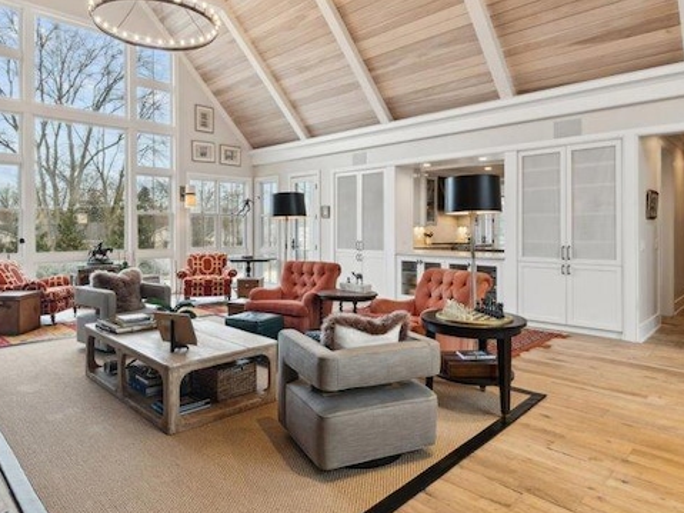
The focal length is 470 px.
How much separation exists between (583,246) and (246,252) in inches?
272

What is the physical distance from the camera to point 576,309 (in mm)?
5998

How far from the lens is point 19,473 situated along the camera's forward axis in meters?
2.53

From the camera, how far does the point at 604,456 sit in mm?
2892

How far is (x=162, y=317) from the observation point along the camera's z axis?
3.31m

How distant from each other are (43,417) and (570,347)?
5.01 m

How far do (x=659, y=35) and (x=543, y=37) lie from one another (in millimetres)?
1130

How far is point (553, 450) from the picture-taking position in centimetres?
295

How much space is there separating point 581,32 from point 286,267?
4358mm

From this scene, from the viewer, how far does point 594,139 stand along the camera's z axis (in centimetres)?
572

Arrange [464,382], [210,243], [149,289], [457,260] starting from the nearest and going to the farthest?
[464,382] < [149,289] < [457,260] < [210,243]

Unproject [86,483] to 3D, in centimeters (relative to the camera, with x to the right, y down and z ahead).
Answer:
(-132, 117, 247)

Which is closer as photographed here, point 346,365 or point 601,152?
point 346,365

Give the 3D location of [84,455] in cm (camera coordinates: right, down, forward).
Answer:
(-150, 115, 276)

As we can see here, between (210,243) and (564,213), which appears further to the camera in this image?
(210,243)

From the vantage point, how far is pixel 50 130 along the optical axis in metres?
7.53

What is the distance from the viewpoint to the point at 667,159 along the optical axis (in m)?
6.97

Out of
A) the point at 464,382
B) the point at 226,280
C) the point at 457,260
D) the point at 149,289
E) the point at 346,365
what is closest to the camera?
the point at 346,365

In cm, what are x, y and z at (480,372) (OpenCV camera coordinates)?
(102, 85, 360)

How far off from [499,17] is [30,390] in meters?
6.11

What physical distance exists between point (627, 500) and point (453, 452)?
86 centimetres

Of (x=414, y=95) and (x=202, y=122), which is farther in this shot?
(x=202, y=122)

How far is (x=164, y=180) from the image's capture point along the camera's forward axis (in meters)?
9.04
